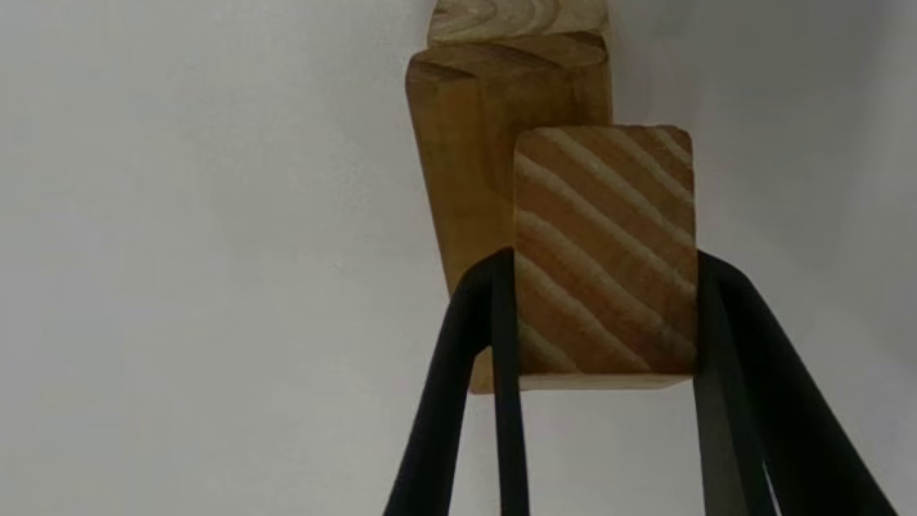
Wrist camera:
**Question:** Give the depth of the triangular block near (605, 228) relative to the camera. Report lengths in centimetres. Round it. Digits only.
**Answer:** 11

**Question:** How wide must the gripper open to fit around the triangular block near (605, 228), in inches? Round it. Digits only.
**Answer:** 1

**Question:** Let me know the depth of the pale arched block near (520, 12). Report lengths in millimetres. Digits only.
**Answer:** 133

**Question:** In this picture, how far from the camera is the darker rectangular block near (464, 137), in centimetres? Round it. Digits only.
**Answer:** 12

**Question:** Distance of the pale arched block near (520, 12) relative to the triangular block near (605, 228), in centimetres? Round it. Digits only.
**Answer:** 5

